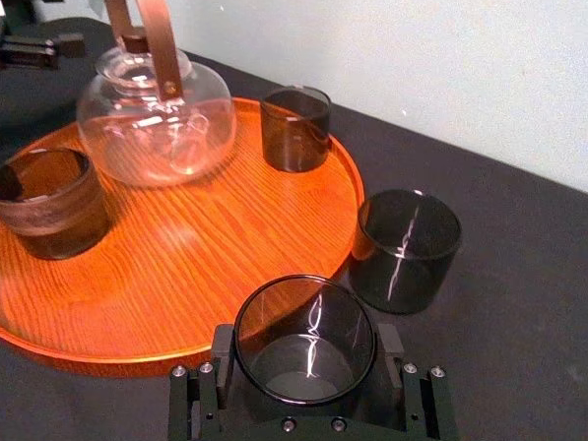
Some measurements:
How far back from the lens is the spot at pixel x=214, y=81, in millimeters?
354

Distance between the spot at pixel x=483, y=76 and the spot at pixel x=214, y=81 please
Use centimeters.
25.7

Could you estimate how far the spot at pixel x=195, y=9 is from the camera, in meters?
0.572

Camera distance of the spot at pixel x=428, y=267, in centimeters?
22.6

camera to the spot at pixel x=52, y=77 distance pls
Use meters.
0.550

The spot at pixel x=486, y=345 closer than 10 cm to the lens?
No

